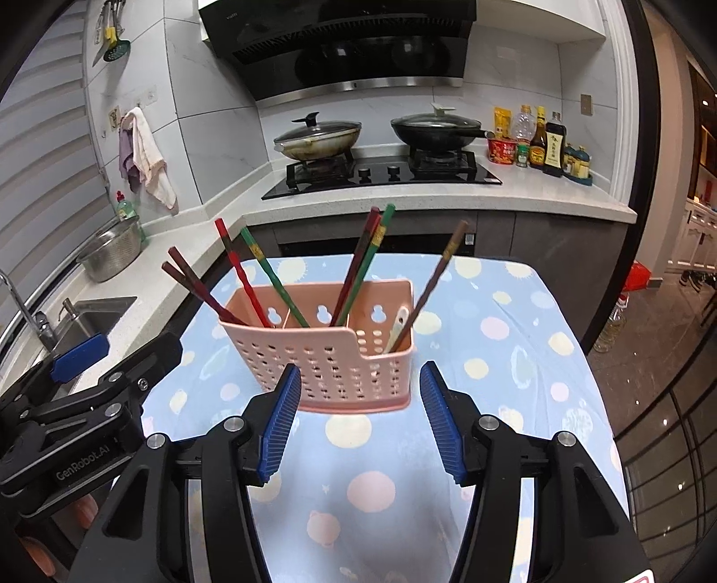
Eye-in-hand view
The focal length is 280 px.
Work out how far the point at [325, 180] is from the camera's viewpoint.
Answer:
87.8 cm.
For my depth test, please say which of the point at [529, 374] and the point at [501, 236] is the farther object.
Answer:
The point at [501, 236].
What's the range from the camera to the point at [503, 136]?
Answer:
95.5 cm.
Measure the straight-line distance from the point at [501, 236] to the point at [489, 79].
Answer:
80.4 cm.
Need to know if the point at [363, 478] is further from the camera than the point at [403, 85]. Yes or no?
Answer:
No.
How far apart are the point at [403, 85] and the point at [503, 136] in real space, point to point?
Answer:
49.2 cm.
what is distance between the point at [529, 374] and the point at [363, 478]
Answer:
25.2 cm.
